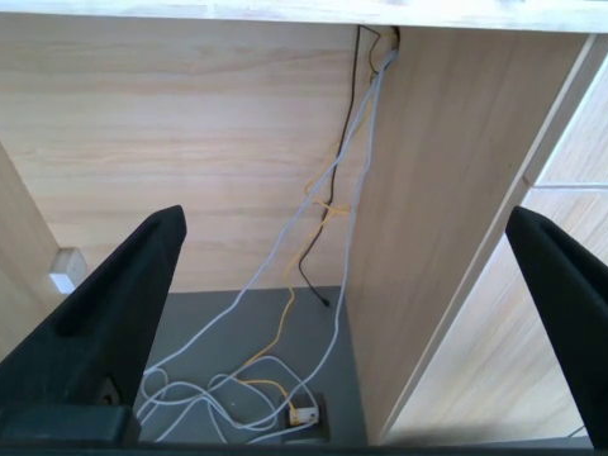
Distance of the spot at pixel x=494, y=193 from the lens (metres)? 0.396 m
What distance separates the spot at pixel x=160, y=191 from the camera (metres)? 0.930 m
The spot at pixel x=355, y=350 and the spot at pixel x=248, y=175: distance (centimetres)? 51.6 cm
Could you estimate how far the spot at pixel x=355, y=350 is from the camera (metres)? 1.054 m
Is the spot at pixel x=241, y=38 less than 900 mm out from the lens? yep
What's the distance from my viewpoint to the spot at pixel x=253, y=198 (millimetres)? 955 mm
